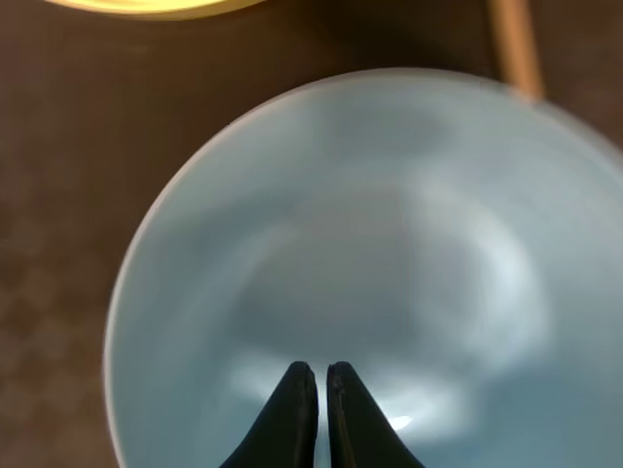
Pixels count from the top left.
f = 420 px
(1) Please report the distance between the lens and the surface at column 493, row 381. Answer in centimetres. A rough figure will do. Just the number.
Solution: 13
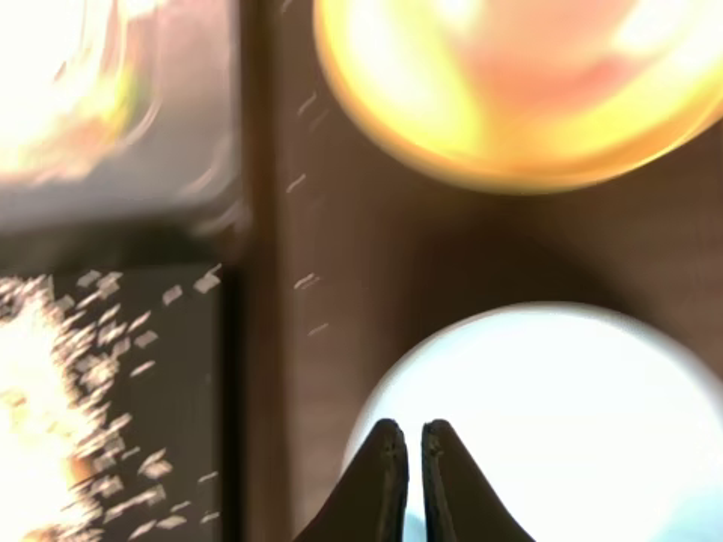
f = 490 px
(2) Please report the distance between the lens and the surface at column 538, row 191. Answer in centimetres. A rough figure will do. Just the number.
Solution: 20
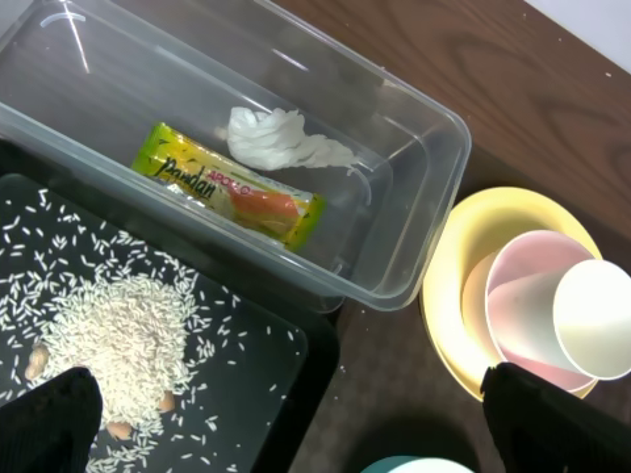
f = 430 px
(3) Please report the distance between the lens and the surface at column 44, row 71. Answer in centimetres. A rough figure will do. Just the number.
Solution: 30
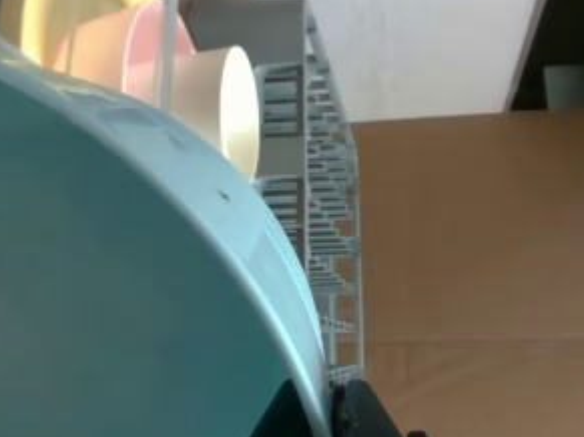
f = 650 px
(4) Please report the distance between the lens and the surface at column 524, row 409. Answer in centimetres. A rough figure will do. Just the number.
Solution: 110
